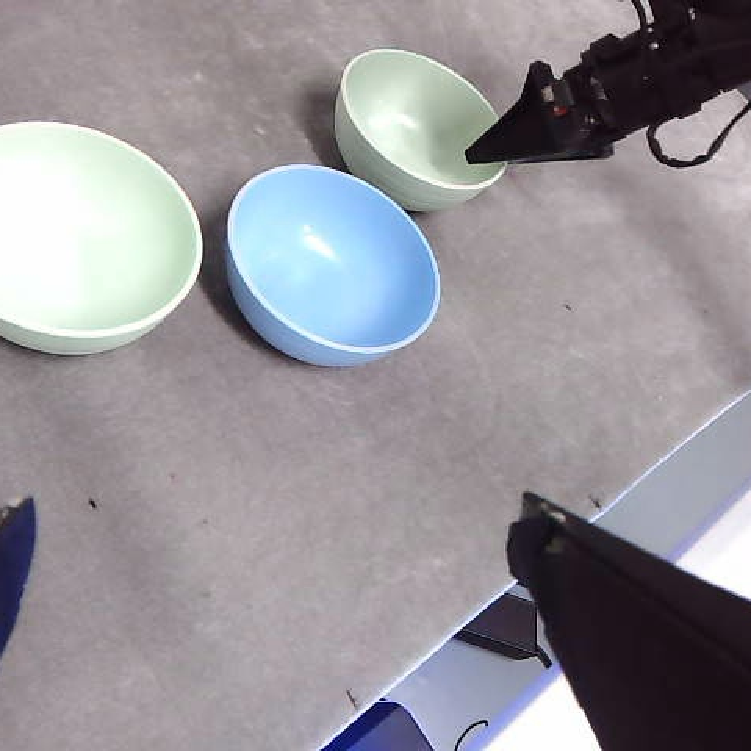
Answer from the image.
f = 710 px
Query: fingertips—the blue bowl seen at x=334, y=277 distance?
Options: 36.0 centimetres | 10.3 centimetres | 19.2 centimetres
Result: 36.0 centimetres
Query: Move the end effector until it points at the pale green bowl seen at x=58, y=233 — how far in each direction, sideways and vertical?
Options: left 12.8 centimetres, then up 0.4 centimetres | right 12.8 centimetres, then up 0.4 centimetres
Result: left 12.8 centimetres, then up 0.4 centimetres
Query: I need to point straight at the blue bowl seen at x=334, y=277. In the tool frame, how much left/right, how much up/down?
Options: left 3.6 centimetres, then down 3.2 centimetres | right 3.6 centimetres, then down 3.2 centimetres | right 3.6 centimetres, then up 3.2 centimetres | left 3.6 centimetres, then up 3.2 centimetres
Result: right 3.6 centimetres, then down 3.2 centimetres
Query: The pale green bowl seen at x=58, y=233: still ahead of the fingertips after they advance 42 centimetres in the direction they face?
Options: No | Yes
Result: No
